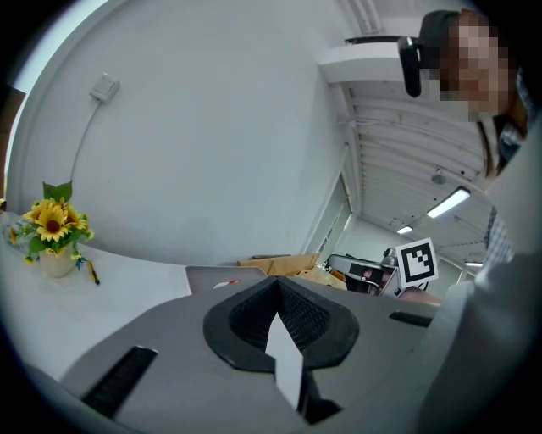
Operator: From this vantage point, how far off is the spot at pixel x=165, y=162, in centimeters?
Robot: About 38.4 centimeters
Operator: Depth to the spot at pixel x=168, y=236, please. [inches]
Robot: About 18.8 inches
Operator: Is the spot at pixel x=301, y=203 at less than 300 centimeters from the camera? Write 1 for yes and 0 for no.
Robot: 1
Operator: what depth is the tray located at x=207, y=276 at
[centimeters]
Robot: About 42.2 centimeters
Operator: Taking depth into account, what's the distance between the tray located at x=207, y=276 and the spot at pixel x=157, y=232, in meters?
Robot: About 0.299 meters
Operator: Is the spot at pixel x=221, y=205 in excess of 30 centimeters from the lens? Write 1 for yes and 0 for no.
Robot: 1
